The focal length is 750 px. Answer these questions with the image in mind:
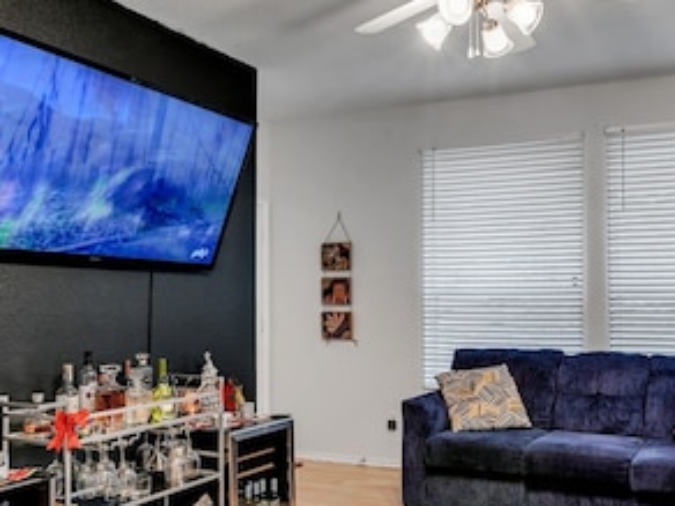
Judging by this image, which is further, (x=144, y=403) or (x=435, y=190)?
(x=435, y=190)

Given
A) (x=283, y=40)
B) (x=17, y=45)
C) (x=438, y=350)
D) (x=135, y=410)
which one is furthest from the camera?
(x=438, y=350)

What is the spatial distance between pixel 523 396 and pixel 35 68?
317 centimetres

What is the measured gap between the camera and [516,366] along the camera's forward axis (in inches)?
185

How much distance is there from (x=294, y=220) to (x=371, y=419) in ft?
5.64

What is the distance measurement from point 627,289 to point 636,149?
3.09 ft

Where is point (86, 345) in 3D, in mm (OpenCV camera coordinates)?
(-1149, 440, 3766)

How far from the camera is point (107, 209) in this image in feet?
11.8

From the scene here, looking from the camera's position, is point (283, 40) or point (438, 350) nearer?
point (283, 40)

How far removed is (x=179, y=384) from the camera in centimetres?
414

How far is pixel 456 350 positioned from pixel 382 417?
0.93m

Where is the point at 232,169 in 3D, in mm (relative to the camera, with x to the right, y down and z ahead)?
(-534, -438, 4152)

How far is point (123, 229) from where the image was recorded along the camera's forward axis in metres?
3.73

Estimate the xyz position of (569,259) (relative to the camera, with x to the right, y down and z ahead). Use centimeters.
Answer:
(160, 5, 497)

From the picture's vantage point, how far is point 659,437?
159 inches

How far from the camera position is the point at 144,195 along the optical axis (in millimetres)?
3741

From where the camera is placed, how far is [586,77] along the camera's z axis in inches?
187

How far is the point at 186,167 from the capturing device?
3867 millimetres

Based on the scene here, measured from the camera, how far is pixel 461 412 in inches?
175

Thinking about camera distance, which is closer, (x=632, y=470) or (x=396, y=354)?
(x=632, y=470)

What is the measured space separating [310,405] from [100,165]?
315 centimetres

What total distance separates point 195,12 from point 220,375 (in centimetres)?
199

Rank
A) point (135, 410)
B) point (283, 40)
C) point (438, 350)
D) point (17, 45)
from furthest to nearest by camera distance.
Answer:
point (438, 350)
point (283, 40)
point (135, 410)
point (17, 45)
